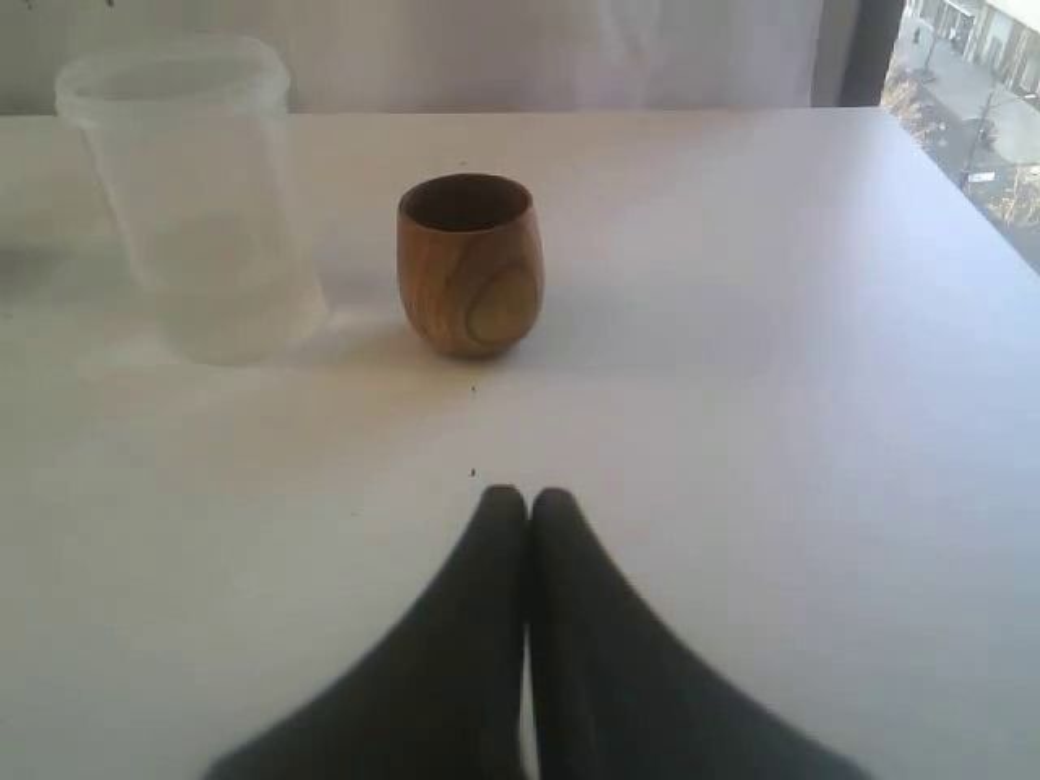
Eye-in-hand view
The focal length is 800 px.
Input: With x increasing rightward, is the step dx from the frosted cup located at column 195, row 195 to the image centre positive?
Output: Yes.
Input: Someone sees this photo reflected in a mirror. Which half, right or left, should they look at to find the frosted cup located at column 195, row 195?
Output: Right.
